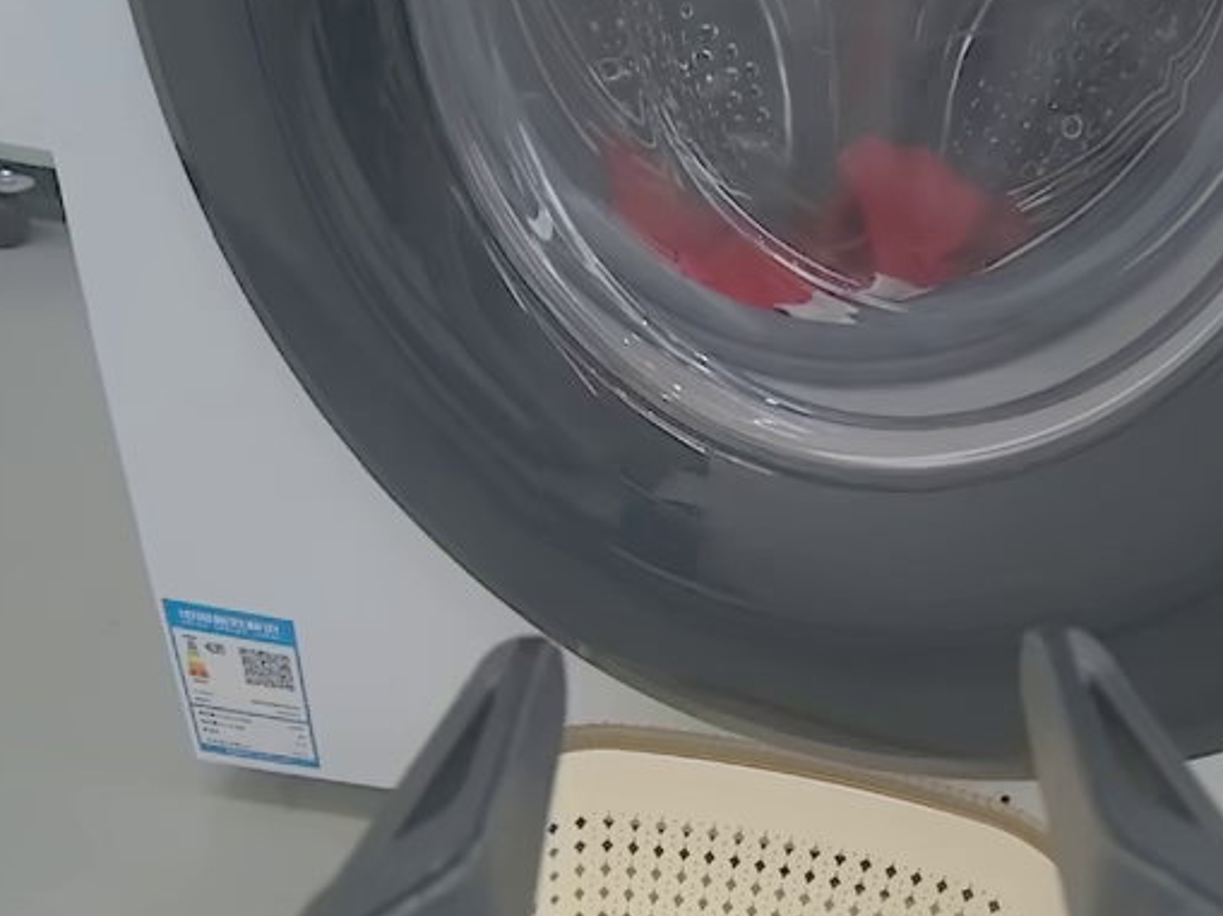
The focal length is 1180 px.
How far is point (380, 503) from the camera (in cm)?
49.7
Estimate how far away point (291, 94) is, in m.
0.38
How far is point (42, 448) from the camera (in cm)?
73.8
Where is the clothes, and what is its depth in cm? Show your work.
Position in the image: (919, 210)
Endpoints: (838, 163), (981, 265)
Apparent span = sqrt((981 - 838)**2 + (265 - 163)**2) = 176 px
Physical span ~ 7.3 cm
Depth = focal length * physical span / apparent span = 1180 * 7.3 / 176 = 48.9 cm
